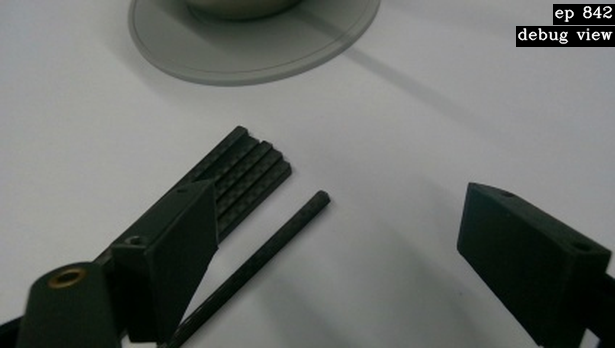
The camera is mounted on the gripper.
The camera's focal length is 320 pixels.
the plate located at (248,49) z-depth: 17.2 centimetres
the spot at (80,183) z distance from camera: 14.5 centimetres
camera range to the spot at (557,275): 6.2 centimetres
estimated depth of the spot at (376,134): 14.5 centimetres
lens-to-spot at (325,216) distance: 12.8 centimetres
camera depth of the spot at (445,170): 13.4 centimetres
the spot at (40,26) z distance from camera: 20.6 centimetres
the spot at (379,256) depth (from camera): 11.9 centimetres
